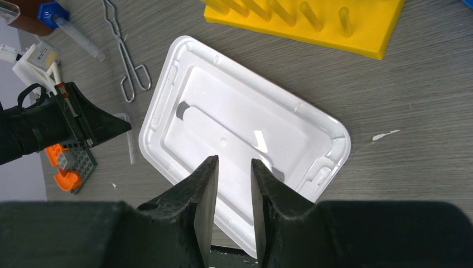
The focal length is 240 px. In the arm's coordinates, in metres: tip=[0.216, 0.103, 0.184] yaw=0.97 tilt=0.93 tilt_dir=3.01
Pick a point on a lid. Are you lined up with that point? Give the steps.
Lid: at (222, 113)
Going straight down, the gripper lands at: (306, 139)
Offset right in the image ≈ -0.123 m
Offset up in the image ≈ 0.031 m
Image right, in the arm's axes = (cos(yaw), sin(yaw)) = (cos(0.97), sin(0.97)) = (0.565, 0.825)
Image up, in the arm's axes = (-sin(yaw), cos(yaw)) = (-0.825, 0.565)
Move = offset right × image right + offset up × image up = -0.123 × (0.565, 0.825) + 0.031 × (-0.825, 0.565) = (-0.095, -0.084) m
Target = tip + move = (0.216, 0.103) + (-0.095, -0.084) = (0.121, 0.019) m
Length of the move = √((-0.095)² + (-0.084)²) = 0.127 m
Lined up (within 0.02 m)? 0.127 ≥ 0.02, so no
